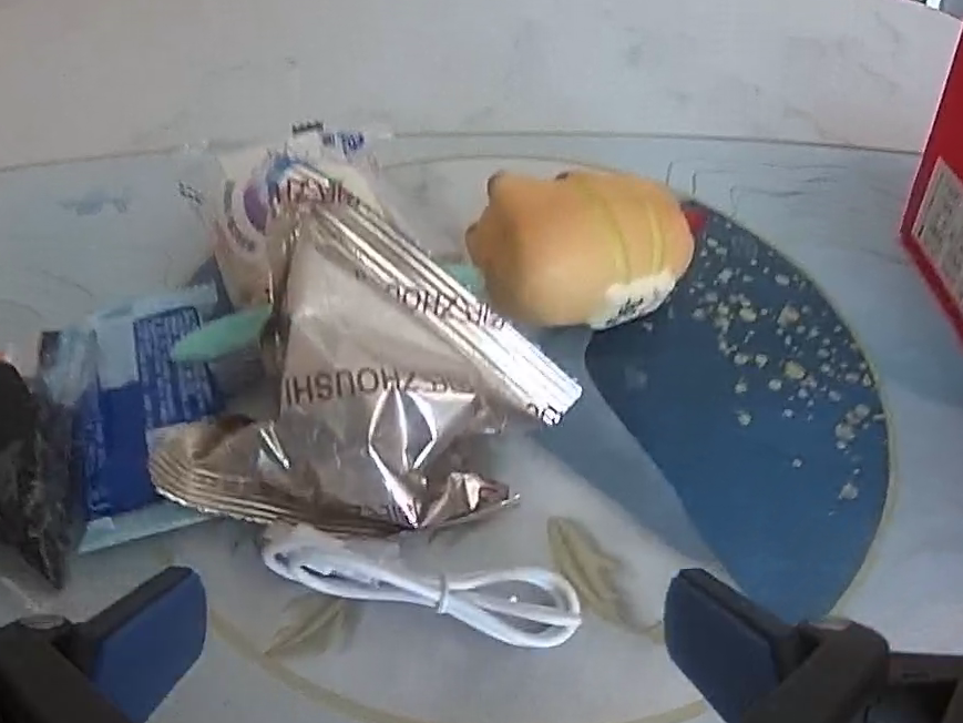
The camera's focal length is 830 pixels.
What's the actual width across the yellow soft toy, in m? A rough figure will do. Leave out the unit.

0.05

In the real world, how long is the yellow soft toy, in m? A rough figure will do. Leave out the unit.

0.07

